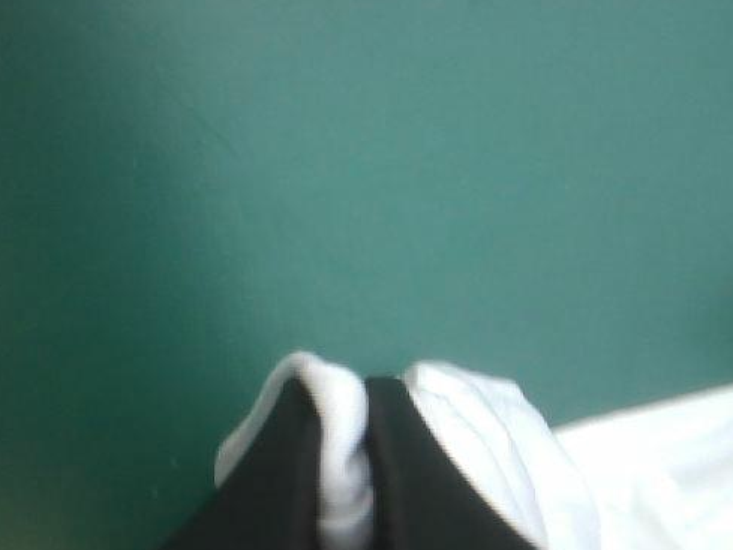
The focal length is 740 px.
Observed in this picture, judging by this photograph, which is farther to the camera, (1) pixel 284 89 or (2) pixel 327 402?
(1) pixel 284 89

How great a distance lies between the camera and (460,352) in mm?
332

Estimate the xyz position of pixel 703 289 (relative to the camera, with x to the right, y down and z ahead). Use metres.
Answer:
(0.155, 0.007, 0.349)

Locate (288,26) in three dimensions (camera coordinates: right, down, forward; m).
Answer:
(-0.039, -0.124, 0.362)

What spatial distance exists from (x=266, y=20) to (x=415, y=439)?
1.014 feet

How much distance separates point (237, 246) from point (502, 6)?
18.2 centimetres

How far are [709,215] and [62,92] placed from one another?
1.023ft

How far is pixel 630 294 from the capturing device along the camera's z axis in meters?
0.345

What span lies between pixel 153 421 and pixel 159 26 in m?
0.189

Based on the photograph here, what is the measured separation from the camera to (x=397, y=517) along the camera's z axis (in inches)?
3.13

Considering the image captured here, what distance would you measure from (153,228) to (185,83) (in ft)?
0.243

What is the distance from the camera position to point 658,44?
376 millimetres

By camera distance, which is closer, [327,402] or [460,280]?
[327,402]

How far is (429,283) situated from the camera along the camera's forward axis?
33.8 centimetres

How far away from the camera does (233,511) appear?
0.261 feet

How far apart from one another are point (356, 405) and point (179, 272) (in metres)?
0.241

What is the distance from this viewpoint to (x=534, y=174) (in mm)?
355

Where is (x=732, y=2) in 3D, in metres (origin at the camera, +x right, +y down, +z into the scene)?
(0.188, -0.141, 0.385)

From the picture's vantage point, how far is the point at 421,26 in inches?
14.47

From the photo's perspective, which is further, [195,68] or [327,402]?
[195,68]

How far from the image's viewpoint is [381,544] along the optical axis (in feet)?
0.287
